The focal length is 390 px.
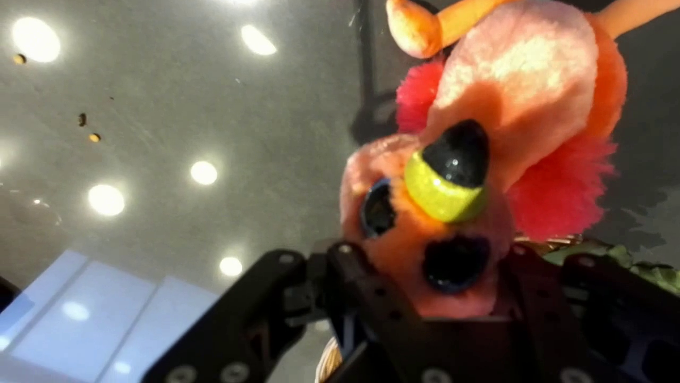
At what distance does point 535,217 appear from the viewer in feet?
0.50

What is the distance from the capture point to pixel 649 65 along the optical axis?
0.681 ft

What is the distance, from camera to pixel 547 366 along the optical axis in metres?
0.07

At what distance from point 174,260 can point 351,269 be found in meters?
0.23

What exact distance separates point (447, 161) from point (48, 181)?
0.28m

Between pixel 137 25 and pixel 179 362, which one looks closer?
pixel 179 362

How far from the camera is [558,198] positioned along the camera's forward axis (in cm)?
15.0

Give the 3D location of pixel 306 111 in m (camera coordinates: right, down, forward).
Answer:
(-0.020, -0.048, 0.229)

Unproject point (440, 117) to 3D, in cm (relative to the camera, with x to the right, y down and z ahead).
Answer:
(3.5, -2.6, 13.7)

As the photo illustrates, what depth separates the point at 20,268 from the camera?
31.2 cm

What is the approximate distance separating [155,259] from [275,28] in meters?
0.20

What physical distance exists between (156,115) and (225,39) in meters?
0.07

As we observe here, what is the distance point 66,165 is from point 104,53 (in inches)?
3.42

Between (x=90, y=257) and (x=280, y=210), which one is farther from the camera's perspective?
(x=90, y=257)

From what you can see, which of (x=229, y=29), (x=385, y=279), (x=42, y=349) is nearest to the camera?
(x=385, y=279)

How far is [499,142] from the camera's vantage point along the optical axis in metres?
0.13

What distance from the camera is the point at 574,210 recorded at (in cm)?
14.9

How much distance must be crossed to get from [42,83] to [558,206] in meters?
0.28

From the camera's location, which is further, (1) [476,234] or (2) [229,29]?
(2) [229,29]

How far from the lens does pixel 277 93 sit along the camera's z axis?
0.23 m

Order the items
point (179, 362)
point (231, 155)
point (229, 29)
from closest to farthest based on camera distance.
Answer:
point (179, 362)
point (229, 29)
point (231, 155)

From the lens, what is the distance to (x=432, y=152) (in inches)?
4.73

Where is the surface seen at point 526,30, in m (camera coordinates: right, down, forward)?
(0.061, -0.053, 0.127)
